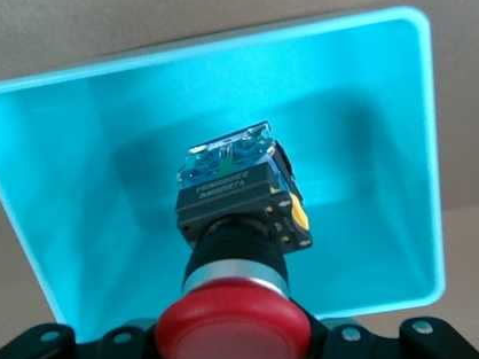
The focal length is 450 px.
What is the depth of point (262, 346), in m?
0.099
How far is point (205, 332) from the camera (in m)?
0.097
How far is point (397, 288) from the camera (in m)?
0.166
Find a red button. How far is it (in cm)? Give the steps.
Position in the image: (230, 334)
Edge pixels: (156, 332), (309, 332)
Size in pixels = 309 − 156 = 153 px
Physical size ≈ 3.5 cm
Distance = focal length × physical size / size in pixels = 450 × 3.5 / 153 = 10.3 cm
